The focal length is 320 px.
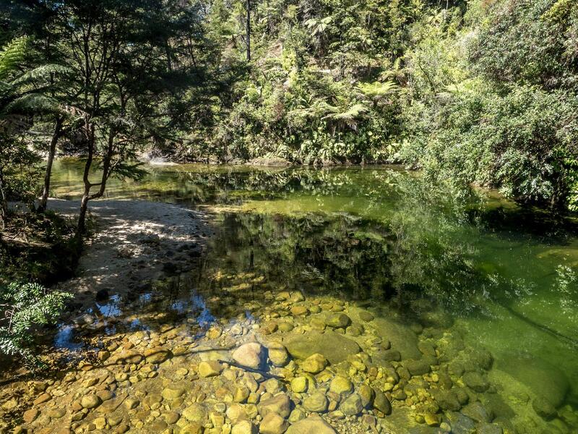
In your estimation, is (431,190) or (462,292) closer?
(462,292)

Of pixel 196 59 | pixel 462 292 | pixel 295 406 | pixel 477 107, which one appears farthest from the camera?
pixel 196 59

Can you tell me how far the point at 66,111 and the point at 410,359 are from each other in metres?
6.69

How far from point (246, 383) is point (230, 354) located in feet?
2.10

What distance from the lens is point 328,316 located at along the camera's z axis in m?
5.99

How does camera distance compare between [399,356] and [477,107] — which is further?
[477,107]

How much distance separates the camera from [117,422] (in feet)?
12.0

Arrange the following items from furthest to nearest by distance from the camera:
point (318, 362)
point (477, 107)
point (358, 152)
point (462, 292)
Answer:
point (358, 152), point (477, 107), point (462, 292), point (318, 362)

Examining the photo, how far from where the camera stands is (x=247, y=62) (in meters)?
27.5

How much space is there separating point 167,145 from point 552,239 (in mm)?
27779

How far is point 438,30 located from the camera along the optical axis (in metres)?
28.7

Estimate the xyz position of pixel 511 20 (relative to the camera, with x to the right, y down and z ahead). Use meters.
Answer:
(7.58, -6.69, 11.02)

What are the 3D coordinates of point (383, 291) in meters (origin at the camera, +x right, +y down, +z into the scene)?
(2.04, 1.62, 6.98)

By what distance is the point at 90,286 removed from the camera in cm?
650

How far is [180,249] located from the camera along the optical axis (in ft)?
28.9

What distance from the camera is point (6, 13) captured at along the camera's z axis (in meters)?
6.73

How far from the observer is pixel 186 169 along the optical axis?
1036 inches

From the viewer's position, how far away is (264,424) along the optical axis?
3701 millimetres

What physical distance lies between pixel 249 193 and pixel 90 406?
14.0 meters

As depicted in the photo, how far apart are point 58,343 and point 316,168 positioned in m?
22.9

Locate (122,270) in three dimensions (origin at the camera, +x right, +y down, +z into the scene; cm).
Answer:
(-376, 120, 730)

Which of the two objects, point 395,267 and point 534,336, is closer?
point 534,336

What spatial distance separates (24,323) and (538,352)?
22.8 feet
